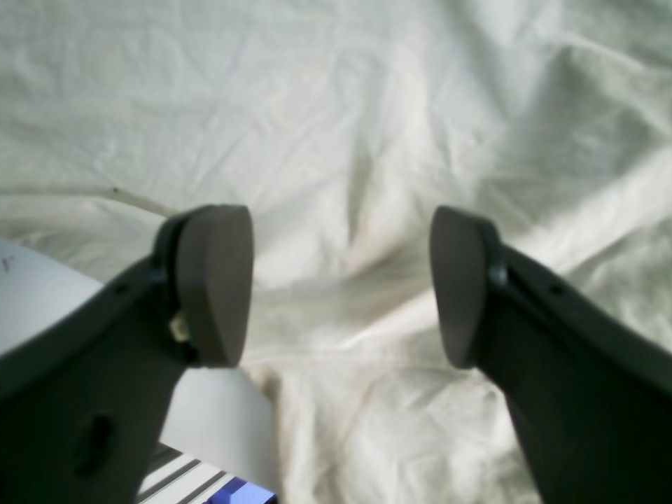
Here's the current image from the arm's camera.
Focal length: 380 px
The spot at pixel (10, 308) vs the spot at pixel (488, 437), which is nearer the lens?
The spot at pixel (488, 437) is in front.
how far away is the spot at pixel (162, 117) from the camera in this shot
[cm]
The depth is 27 centimetres.
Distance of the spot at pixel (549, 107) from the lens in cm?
Roughly 17 centimetres.
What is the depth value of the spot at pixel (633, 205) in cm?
Roughly 16 centimetres from the viewpoint.
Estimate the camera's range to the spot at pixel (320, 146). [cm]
Close to 22 centimetres.
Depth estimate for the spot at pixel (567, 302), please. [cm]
Approximately 7 centimetres.
